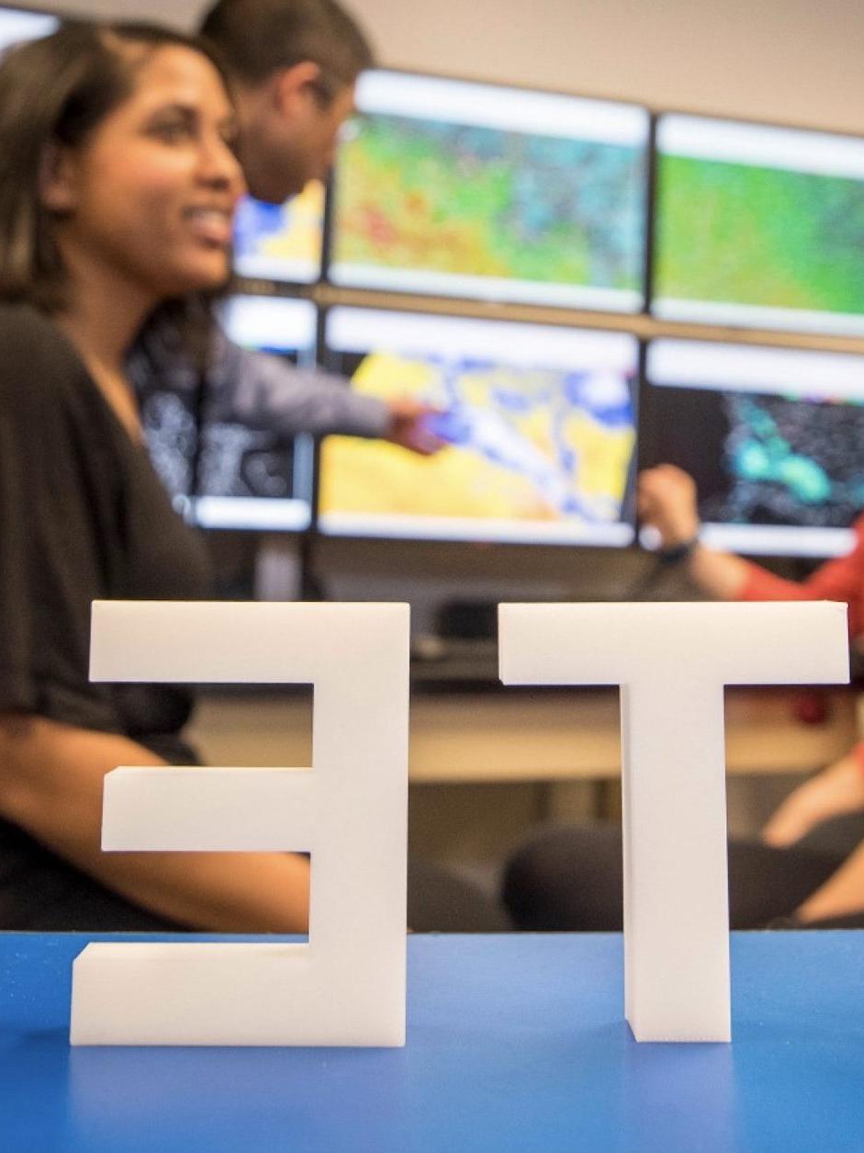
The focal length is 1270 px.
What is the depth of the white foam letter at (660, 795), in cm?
60.4
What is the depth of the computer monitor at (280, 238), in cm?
255.9
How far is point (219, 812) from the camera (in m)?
0.593
